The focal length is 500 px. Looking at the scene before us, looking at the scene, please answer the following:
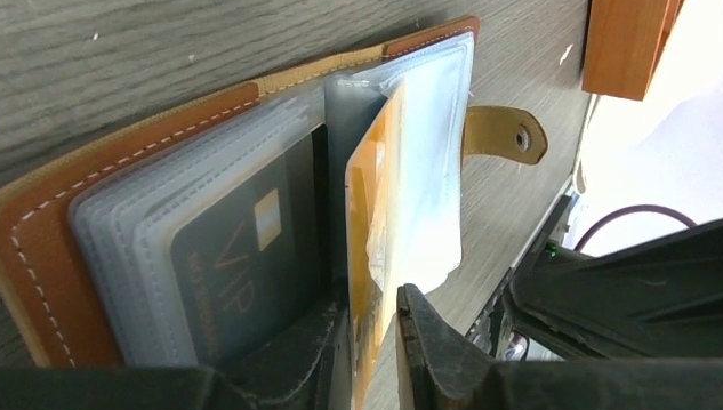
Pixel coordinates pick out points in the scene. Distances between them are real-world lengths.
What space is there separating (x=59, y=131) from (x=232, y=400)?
0.057m

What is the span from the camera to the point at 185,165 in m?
0.085

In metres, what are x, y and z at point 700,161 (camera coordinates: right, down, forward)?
(0.434, -0.056, 0.612)

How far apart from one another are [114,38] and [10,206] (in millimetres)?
30

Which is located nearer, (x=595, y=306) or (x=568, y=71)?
(x=595, y=306)

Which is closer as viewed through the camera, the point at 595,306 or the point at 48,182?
the point at 48,182

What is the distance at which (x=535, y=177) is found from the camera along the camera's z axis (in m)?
0.368

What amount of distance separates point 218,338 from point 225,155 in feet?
0.111

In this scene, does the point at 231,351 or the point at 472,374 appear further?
the point at 231,351

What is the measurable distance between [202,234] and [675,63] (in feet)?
1.962

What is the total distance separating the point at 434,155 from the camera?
0.167m

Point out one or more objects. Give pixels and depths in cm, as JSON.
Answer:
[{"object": "orange card", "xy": [376, 203], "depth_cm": 11.6}, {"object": "black VIP card", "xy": [250, 259], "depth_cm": 9.6}, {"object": "brown card holder", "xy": [33, 236], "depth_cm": 7.0}]

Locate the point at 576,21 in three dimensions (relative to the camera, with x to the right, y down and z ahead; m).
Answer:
(0.148, -0.126, 0.339)

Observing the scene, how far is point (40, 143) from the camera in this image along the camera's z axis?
75 mm

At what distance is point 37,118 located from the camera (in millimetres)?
74

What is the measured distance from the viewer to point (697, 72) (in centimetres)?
54.8

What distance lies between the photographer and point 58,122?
7.6 centimetres

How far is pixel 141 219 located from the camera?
7.4cm
